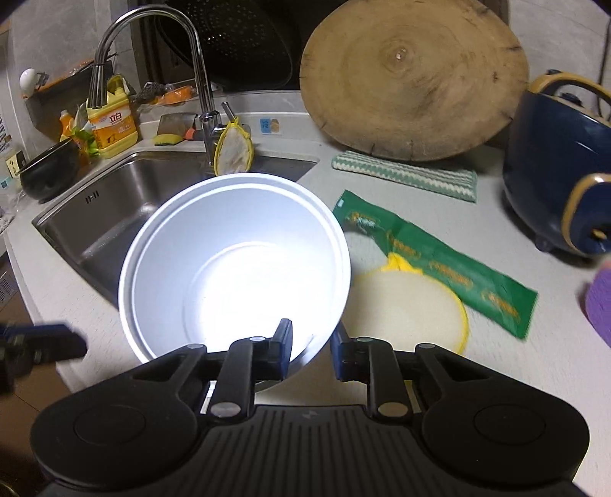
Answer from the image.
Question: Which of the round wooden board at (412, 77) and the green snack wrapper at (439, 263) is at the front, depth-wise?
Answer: The green snack wrapper.

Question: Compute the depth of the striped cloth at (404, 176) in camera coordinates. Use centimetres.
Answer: 39.8 cm.

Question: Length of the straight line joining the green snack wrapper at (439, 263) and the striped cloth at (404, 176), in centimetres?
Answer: 19.5 cm.

